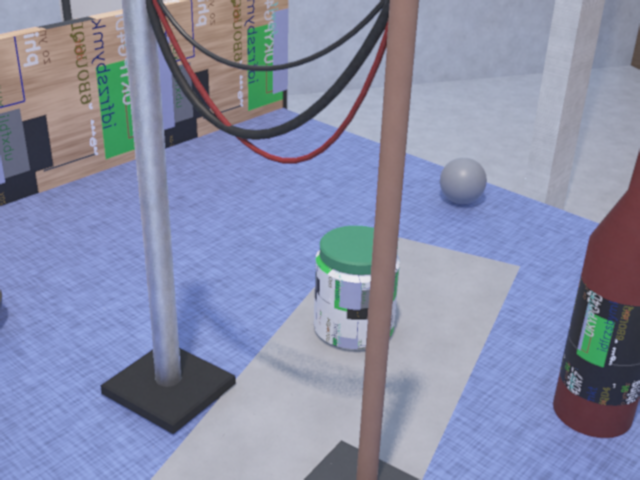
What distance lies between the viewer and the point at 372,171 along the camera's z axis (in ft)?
4.16

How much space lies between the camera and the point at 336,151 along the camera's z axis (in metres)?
1.33

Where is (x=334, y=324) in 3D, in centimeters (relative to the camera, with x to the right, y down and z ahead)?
(1.5, 8.9, 85.9)

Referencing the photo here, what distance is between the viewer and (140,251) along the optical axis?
1.04m

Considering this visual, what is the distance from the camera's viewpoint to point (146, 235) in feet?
2.33

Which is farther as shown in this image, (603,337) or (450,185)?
(450,185)

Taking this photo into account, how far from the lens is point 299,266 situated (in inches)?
40.13

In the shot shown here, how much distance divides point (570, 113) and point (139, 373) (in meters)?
2.24

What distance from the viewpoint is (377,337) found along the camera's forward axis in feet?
1.99

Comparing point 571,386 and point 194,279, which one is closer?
point 571,386

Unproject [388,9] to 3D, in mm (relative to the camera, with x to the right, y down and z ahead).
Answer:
(42, -140, 498)

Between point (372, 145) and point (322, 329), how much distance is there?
0.55 meters

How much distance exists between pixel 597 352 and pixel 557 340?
0.17 meters

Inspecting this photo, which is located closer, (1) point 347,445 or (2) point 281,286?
(1) point 347,445

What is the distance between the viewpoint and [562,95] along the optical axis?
2649 millimetres

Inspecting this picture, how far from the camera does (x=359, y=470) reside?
26.74 inches

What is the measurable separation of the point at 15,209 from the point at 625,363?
0.81 meters

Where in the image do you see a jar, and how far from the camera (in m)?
(345, 286), 0.830 m
